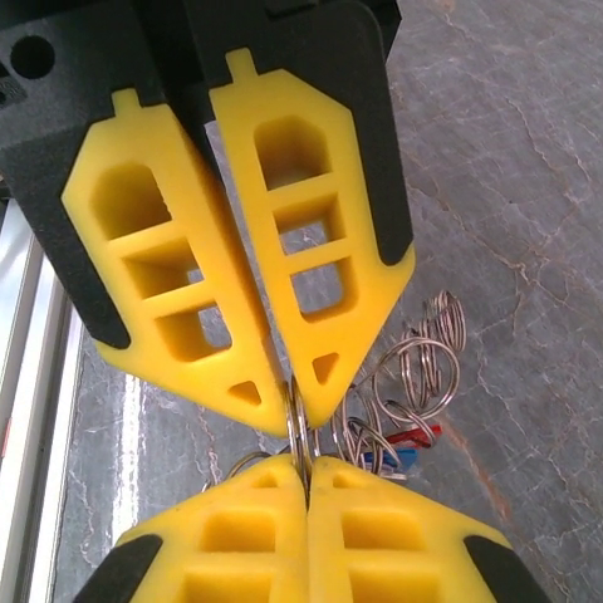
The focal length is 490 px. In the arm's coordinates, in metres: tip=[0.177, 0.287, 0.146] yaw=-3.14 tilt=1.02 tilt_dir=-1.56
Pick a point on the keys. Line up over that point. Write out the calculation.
Keys: pixel (407, 436)
Going straight down, the gripper lands at: (317, 552)
Error right in the picture ≈ 0.040 m
Error up in the picture ≈ 0.044 m
Picture right, in the arm's axes = (cos(yaw), sin(yaw)) = (cos(-3.14), sin(-3.14)) = (-1.000, -0.002)
Picture up, in the arm's axes = (-sin(yaw), cos(yaw)) = (0.002, -1.000)
Move = error right × picture right + error up × picture up = 0.040 × (-1.000, -0.002) + 0.044 × (0.002, -1.000) = (-0.040, -0.044) m
Target = tip + move = (0.177, 0.287) + (-0.040, -0.044) = (0.137, 0.243) m
Length of the move = √((-0.040)² + (-0.044)²) = 0.059 m
Already lined up (within 0.02 m)? 0.059 ≥ 0.02, so no
